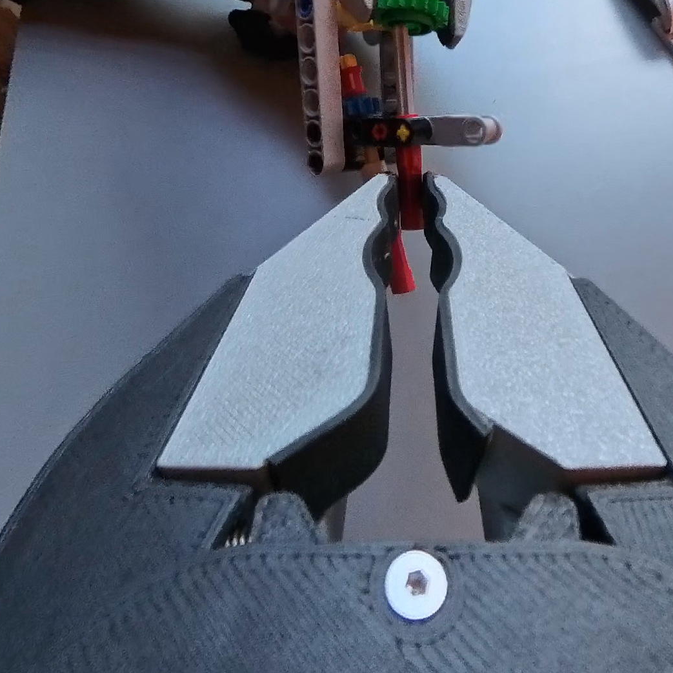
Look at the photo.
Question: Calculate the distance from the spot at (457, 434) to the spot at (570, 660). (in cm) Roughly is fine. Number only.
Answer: 3

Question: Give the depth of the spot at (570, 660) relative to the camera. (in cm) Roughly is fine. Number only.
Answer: 5

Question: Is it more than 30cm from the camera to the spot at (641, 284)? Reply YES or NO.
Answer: NO

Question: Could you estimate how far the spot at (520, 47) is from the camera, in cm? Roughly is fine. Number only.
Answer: 23

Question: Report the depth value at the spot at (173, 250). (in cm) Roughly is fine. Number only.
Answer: 23

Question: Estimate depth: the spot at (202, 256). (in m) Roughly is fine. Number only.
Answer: 0.22

